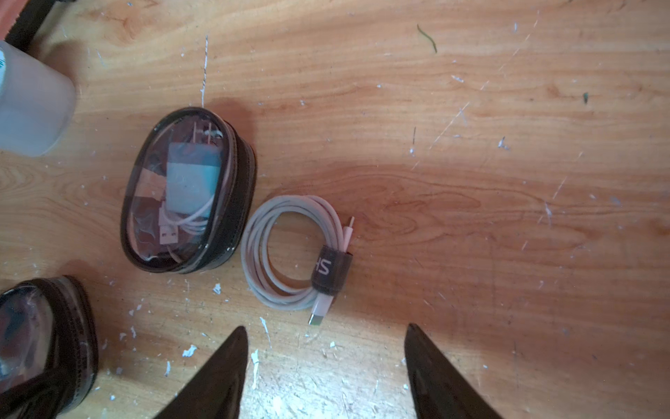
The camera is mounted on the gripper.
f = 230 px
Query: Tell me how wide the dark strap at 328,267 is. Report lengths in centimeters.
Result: 1.9 cm
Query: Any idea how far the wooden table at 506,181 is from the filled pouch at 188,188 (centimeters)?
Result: 20.1 cm
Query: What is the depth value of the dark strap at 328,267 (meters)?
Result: 0.135 m
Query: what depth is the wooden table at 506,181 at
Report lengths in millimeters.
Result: 139 mm
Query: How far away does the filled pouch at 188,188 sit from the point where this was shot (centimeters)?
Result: 15.8 cm
